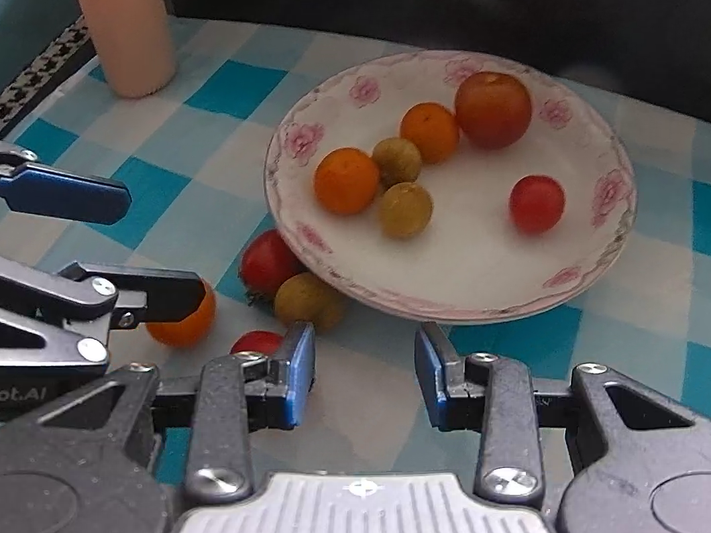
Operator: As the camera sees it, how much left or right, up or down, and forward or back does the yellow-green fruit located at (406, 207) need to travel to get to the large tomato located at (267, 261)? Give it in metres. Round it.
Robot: 0.06 meters left, 0.02 meters down, 0.01 meters back.
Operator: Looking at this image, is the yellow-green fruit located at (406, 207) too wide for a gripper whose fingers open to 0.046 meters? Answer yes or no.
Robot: No.
